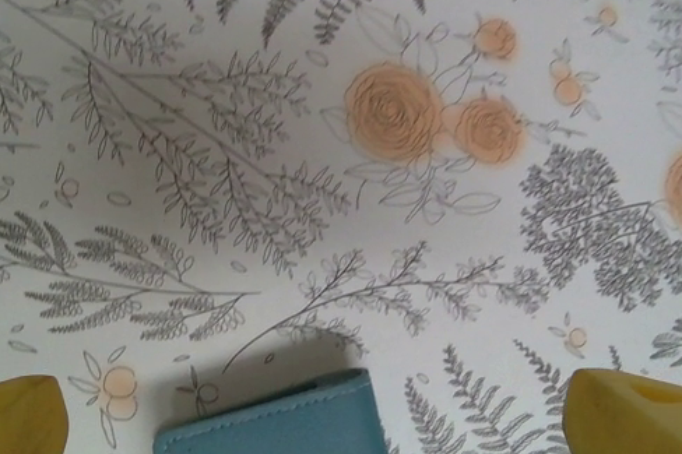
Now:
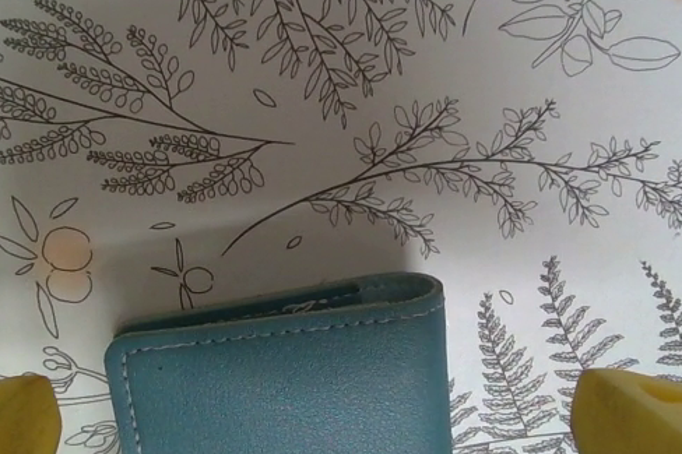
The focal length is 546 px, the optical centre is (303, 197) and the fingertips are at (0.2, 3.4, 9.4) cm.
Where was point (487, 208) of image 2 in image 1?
[395, 318]
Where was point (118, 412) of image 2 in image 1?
out of view
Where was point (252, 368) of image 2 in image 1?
[249, 442]
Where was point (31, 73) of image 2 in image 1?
[94, 271]
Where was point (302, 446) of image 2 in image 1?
out of view
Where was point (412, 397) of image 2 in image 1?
[360, 449]
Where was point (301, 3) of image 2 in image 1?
[254, 207]
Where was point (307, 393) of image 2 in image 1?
out of view
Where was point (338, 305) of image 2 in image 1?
[301, 392]
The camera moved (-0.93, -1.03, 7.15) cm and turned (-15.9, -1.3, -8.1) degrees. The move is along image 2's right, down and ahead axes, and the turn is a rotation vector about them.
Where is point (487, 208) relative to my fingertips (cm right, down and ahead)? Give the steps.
In image 1: (395, 318)
Lens distortion: small
Corrected for the turn = (395, 318) rotated by (15.9, 1.3, 8.1) degrees = (398, 177)
Shift in x = 398 - 487 = -89 px
Pixels from centre = 398 - 303 = 95 px
Depth = (focal length · move right - pixels from centre · move ahead) / shift = (546 · (-0.93) - 95 · 7.15) / (-89) = (-507.78 - 679.25) / (-89) = -1187.03 / (-89) = 13.3 cm
Right of the camera = (x - centre x) · depth / focal length = (487 - 303) · 13.3 / 546 = 4.5 cm
Down from the camera = (y - centre y) · depth / focal length = (208 - 197) · 13.3 / 546 = 0.3 cm
From the fingertips = (right, down, depth) - fingertips = (4.5, 0.3, 13.3) - (0.2, 3.4, 9.4) = (4.3, -3.1, 3.9) cm
Would closing now pinch that exact spot? no
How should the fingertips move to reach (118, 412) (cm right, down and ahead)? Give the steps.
In image 1: out of view, so can't triangulate
Depth ≈ 11.0 cm
Right of the camera = (x - centre x) · depth / focal length = (118 - 303) · 11.0 / 546 = -3.7 cm
Down from the camera = (y - centre y) · depth / focal length = (412 - 197) · 11.0 / 546 = 4.3 cm
From the fingertips = (right, down, depth) - fingertips = (-3.7, 4.3, 11.0) - (0.2, 3.4, 9.4) = (-3.9, 0.9, 1.6) cm
Would closing now pinch that exact spot? maybe
